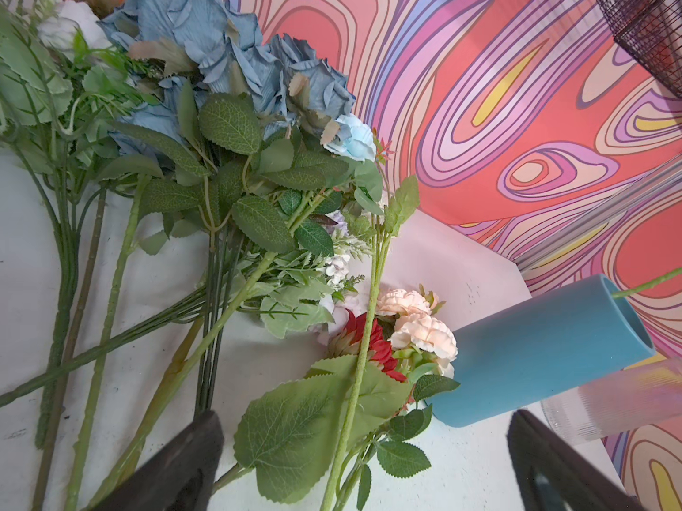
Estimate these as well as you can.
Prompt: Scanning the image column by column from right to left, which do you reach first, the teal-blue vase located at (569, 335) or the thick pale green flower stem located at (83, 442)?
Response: the teal-blue vase

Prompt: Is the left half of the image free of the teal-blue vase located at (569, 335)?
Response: yes

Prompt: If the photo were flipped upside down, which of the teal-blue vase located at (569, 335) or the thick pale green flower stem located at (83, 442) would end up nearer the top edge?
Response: the thick pale green flower stem

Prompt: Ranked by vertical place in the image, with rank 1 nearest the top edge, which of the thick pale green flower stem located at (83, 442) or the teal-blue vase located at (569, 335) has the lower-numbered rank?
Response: the teal-blue vase

